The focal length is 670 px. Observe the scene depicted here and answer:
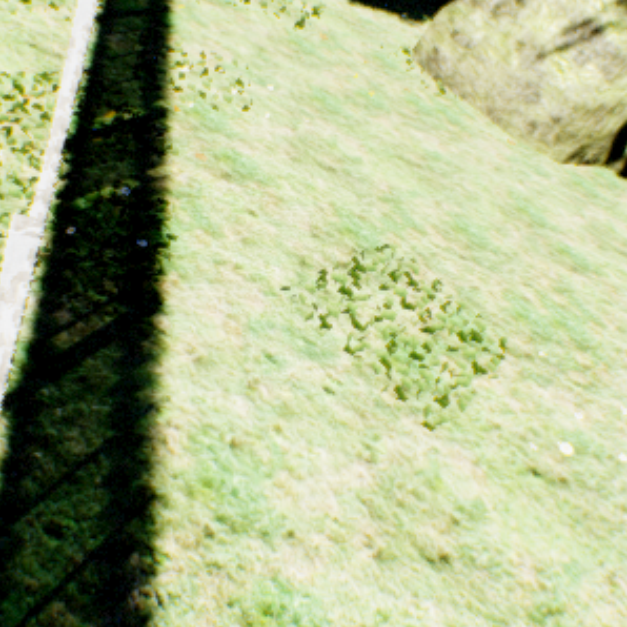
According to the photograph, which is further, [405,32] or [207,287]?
[405,32]

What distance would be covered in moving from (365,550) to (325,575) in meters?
0.31

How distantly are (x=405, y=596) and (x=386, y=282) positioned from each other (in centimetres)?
254

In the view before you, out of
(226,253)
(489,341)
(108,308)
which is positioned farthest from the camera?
(489,341)

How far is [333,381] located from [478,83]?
21.8 ft

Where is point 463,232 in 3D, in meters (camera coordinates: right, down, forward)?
(1.56, -0.87, 7.00)

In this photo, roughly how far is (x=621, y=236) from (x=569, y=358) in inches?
131

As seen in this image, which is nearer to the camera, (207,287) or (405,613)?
(405,613)

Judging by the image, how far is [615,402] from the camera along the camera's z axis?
5956 millimetres

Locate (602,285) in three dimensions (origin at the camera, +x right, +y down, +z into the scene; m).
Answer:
(3.16, -0.35, 7.47)

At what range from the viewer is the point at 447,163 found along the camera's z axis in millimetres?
8068

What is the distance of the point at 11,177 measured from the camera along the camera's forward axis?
473cm

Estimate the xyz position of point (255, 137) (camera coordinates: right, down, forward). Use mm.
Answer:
(-585, -1781, 6593)

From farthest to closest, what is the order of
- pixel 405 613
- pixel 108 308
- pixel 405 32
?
pixel 405 32
pixel 108 308
pixel 405 613

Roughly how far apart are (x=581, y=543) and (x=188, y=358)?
9.39 ft

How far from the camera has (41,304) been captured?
4.09 m

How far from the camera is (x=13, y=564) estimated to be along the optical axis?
307 cm

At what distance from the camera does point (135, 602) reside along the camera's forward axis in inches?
125

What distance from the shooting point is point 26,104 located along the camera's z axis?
5.39 meters

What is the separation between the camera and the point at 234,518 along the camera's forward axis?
3679mm

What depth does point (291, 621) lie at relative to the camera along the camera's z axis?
3436 millimetres

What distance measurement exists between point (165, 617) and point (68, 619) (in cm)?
43

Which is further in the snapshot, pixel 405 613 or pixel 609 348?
pixel 609 348
